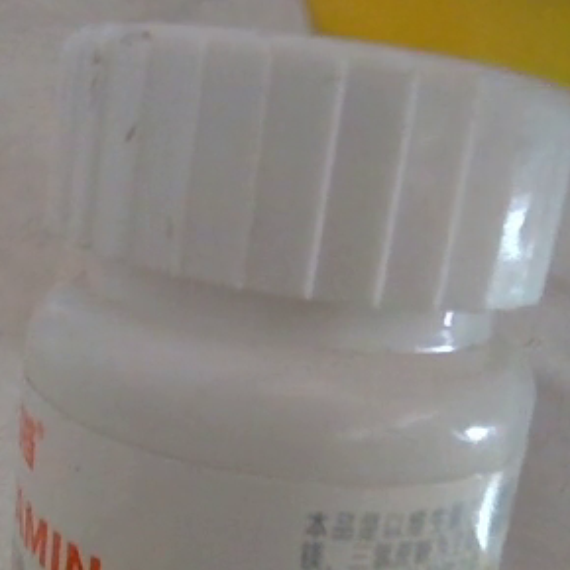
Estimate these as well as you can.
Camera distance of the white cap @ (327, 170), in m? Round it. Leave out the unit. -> 0.05
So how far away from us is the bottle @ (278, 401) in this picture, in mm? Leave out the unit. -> 54
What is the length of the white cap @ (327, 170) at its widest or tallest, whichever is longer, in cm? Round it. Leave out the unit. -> 4
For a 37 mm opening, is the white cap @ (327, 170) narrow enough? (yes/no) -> Yes
